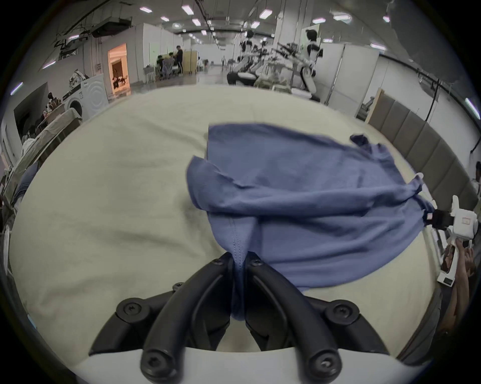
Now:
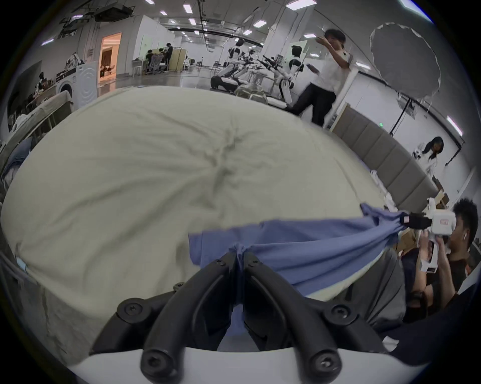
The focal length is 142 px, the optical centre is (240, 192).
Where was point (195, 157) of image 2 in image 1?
[189, 211]
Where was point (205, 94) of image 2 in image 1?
[217, 89]
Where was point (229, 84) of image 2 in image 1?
[247, 79]
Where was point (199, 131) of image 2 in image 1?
[202, 145]
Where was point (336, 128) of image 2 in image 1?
[372, 119]
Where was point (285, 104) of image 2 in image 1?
[310, 94]
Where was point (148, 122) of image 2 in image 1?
[131, 139]
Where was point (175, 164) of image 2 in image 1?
[150, 236]
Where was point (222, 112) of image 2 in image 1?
[241, 108]
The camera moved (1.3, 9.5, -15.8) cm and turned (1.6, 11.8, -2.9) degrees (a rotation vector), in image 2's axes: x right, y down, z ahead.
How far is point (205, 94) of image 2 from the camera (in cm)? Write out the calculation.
Match in image 1: (217, 89)
Lens distortion: too large to triangulate
Depth by eye ≈ 72.1 cm
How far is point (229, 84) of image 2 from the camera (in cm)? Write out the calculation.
Match in image 1: (247, 79)
Lens distortion: too large to triangulate
Depth by eye ≈ 291.2 cm
